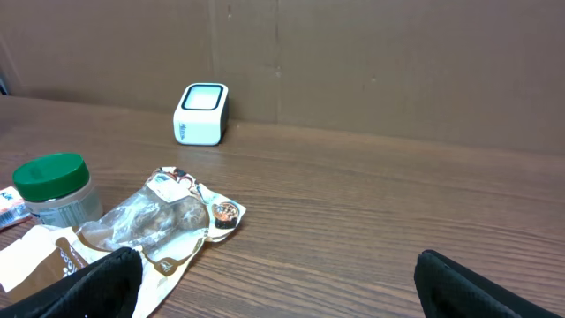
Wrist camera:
Operator: Could you check if the packet at x=175, y=215 is to the left or right of the round green lid at x=54, y=175 in this image?
Robot: right
Operator: Say the robot moves its gripper 8 cm forward in the direction it's pointing. Would the fingertips end up short of where they'd be level with the round green lid at x=54, y=175?
Robot: yes
Operator: If we drive the gripper forward 30 cm, do the fingertips go past the point where they'd be even with the packet at x=175, y=215?
Robot: yes
